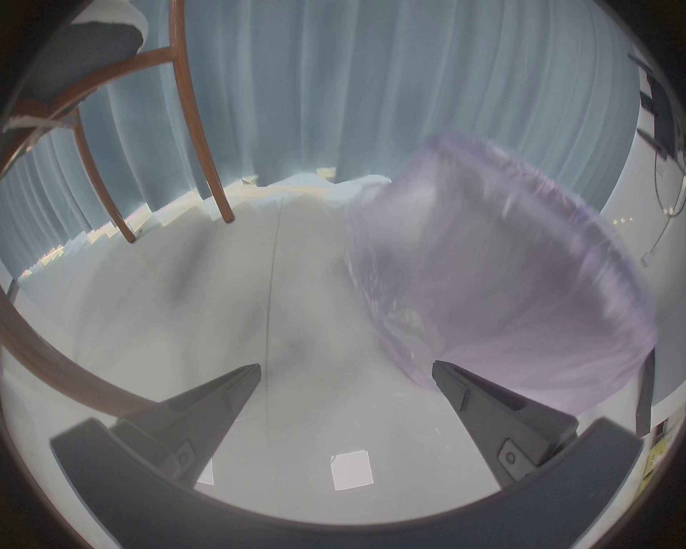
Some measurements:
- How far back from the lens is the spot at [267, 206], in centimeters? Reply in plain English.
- The spot at [267, 206] has a depth from the camera of 45.9 centimeters.
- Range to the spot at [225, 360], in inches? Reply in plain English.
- The range from the camera to the spot at [225, 360] is 8.7 inches.
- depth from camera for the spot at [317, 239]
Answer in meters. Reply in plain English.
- From the lens, the spot at [317, 239] is about 0.389 meters away.
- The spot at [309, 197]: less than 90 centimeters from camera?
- yes
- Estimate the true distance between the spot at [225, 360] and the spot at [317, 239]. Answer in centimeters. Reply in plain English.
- The spot at [225, 360] and the spot at [317, 239] sit about 28.2 centimeters from each other.
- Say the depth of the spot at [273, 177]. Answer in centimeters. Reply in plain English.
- The spot at [273, 177] is at a depth of 45.0 centimeters.
